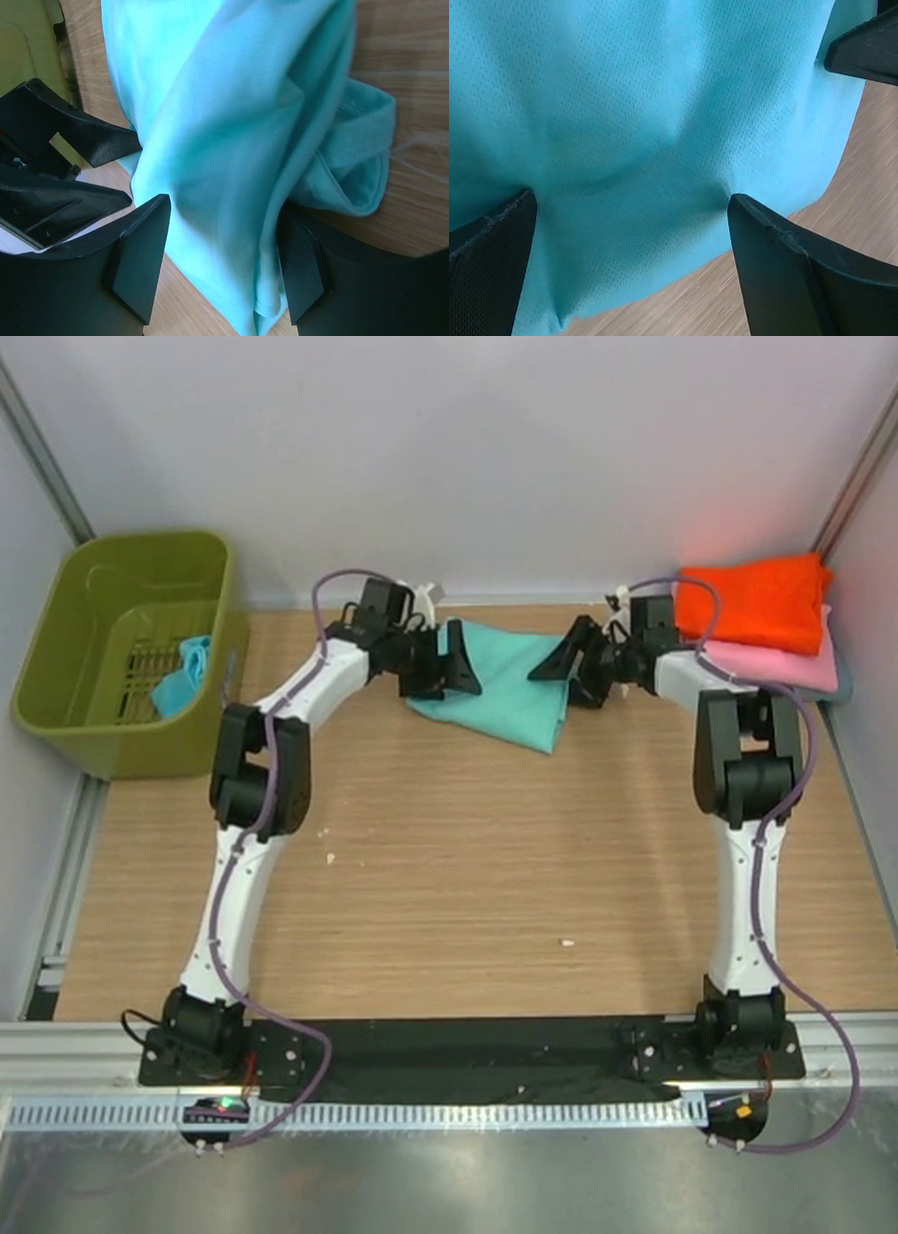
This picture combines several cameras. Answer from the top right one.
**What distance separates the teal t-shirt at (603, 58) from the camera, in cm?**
Maybe 13.2 cm.

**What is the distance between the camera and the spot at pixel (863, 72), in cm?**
The camera is 17.4 cm from the spot at pixel (863, 72).

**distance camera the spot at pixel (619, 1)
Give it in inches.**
It's about 5.1 in away.

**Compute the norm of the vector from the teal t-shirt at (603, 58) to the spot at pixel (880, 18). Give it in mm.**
It's about 117 mm.

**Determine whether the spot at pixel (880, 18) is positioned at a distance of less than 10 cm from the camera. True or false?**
False

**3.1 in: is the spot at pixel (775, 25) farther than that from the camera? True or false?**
True

